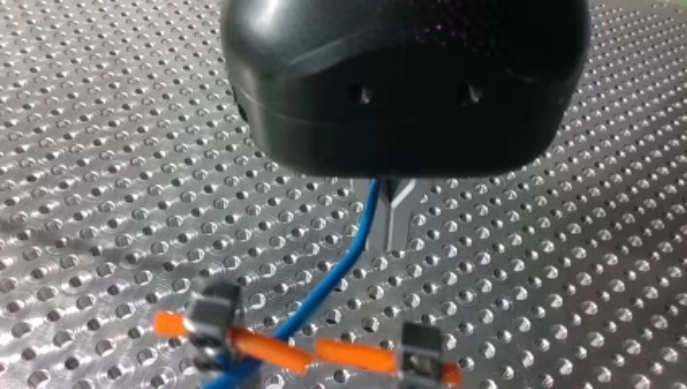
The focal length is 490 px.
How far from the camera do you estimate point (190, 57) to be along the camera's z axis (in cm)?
39.8

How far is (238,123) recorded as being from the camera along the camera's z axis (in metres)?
0.35

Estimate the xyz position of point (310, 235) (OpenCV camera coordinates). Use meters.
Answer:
(-0.022, 0.018, 0.290)

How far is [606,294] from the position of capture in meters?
0.29

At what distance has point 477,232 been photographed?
31.3 cm

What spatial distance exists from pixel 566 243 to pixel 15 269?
1.028ft

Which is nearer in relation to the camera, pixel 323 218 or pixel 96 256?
pixel 96 256

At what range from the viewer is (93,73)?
0.37 metres

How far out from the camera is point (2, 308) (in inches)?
9.31

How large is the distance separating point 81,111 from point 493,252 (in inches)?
11.37

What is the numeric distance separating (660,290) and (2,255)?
0.37 meters

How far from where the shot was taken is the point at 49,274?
0.25 meters

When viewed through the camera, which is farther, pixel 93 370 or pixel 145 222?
pixel 145 222

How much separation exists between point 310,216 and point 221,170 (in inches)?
2.73

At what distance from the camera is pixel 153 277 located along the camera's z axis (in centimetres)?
25.8

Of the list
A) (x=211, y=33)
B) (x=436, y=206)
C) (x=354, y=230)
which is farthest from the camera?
(x=211, y=33)

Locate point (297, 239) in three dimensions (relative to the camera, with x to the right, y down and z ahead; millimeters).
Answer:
(-29, 19, 287)

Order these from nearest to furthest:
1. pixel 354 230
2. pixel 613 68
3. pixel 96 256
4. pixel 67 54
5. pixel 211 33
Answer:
pixel 96 256 < pixel 354 230 < pixel 67 54 < pixel 211 33 < pixel 613 68

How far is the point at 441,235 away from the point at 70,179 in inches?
8.92

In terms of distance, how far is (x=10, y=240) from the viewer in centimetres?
26.3

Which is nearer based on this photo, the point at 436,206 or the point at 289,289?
the point at 289,289

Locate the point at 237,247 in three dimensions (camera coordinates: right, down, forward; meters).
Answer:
(-0.062, 0.023, 0.278)

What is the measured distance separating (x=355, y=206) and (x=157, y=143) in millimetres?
139
